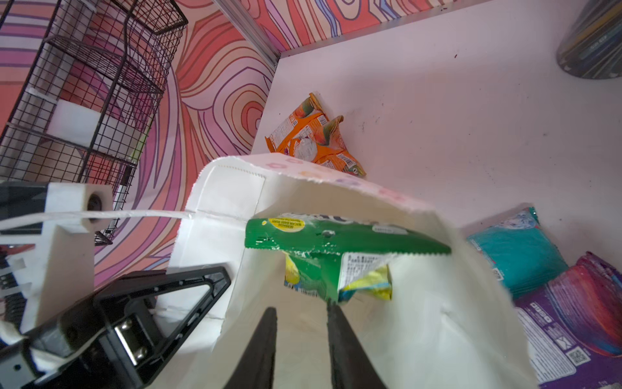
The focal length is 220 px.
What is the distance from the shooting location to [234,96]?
1.999ft

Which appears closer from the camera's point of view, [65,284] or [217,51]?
[65,284]

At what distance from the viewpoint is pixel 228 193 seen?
0.546ft

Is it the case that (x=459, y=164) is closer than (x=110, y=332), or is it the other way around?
(x=110, y=332)

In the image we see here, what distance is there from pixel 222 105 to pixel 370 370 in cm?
63.1

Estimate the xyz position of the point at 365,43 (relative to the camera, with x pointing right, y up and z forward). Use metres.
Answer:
(0.147, 0.307, 0.475)

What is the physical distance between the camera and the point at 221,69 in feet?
1.865

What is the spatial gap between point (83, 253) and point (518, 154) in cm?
47.1

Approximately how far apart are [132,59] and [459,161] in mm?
589

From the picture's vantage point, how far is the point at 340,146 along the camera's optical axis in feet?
1.375

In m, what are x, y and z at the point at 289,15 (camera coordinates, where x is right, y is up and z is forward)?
(-0.022, 0.415, 0.541)

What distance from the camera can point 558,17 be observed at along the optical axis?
298 mm

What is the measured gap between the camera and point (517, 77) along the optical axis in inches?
12.05

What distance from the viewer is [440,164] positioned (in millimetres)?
333

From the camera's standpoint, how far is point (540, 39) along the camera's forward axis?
30.3 centimetres

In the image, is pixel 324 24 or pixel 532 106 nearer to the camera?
pixel 532 106

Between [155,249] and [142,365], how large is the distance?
1.429 feet

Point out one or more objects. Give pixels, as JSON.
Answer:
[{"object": "green pouch", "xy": [336, 242]}]
